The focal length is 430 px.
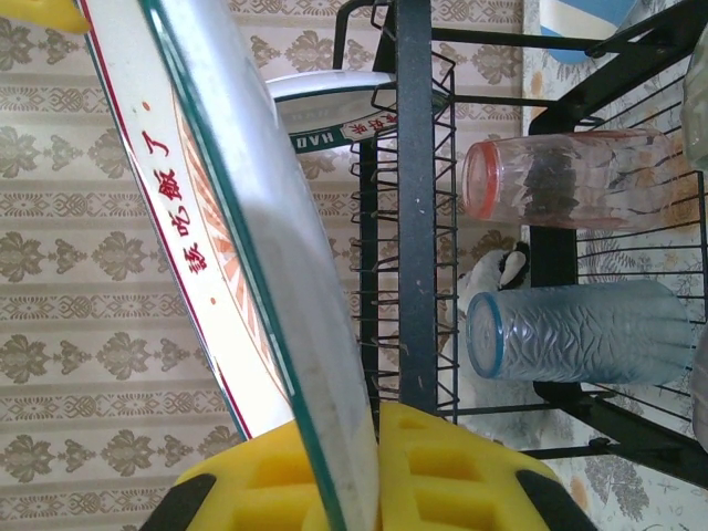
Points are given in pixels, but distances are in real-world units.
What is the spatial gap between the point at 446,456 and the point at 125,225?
0.631 metres

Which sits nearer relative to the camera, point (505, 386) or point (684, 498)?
point (684, 498)

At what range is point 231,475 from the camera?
64 mm

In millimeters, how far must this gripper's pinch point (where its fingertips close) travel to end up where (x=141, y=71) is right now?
135

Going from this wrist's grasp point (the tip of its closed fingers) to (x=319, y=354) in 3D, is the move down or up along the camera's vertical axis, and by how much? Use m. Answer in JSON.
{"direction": "up", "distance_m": 0.024}

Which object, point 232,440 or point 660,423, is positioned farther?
point 232,440

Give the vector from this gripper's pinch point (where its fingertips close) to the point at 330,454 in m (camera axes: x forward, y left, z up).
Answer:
(-0.044, 0.005, 0.012)

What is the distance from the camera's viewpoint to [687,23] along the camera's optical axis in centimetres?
26.1

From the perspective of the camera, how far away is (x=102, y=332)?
60.2cm

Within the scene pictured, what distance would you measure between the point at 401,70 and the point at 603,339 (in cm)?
23.4

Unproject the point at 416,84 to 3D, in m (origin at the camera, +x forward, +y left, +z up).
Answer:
(0.213, -0.029, 0.090)

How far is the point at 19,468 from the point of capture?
0.600 m

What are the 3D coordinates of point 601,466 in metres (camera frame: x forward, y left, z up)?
(0.438, -0.250, -0.206)

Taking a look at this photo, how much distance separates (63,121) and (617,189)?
66.7cm

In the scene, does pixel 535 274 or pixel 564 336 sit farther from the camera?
pixel 535 274

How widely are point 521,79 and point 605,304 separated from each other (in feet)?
1.471

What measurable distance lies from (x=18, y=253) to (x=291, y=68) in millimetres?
456

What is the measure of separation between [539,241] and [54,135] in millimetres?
634

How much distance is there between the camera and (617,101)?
1.340 feet

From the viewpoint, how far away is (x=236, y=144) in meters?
0.045

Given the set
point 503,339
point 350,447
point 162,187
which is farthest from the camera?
point 503,339

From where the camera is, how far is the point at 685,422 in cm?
33.7

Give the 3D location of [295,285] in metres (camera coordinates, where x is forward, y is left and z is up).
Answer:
(0.048, 0.007, -0.002)

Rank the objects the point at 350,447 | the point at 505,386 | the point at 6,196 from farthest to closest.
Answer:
the point at 6,196 → the point at 505,386 → the point at 350,447

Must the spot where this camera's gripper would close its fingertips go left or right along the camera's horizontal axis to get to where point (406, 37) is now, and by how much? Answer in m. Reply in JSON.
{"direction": "right", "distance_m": 0.022}

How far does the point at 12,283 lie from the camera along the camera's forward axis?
586mm

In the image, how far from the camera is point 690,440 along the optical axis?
0.965 ft
